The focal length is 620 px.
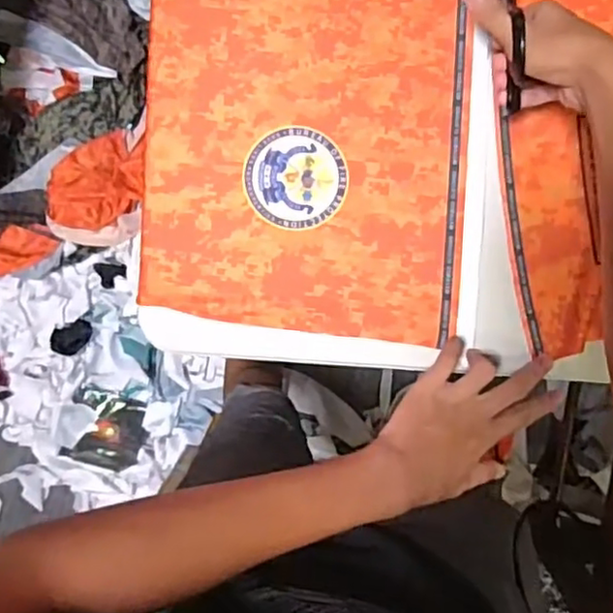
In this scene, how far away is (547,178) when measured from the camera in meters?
0.518

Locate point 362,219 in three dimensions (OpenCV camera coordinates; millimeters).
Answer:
(49, -77, 535)

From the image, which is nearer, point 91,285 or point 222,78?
point 222,78

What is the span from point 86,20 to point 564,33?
1036 millimetres

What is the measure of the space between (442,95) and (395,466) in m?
0.300

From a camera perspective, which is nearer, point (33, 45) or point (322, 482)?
point (322, 482)

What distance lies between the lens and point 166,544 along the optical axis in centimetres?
38.2

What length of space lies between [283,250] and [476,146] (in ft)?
0.624

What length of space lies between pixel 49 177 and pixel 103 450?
1.911ft

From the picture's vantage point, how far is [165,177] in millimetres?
538

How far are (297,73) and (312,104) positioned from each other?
3.0cm

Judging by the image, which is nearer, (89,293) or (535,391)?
(535,391)

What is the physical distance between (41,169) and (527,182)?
100.5 centimetres

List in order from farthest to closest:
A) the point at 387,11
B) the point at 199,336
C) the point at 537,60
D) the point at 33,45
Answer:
the point at 33,45, the point at 199,336, the point at 387,11, the point at 537,60

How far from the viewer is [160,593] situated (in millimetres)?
372

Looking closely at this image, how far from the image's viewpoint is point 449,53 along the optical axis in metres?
0.501

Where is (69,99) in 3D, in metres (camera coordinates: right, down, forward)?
(-0.473, -0.414, 1.203)

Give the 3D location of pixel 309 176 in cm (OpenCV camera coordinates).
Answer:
(0.2, -11.4, 53.1)

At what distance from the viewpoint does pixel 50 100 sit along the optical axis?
119.9cm

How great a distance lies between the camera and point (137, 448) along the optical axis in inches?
52.96

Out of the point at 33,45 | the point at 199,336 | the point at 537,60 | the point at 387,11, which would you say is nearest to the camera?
the point at 537,60

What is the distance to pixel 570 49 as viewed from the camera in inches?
14.46

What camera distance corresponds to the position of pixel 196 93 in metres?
0.519
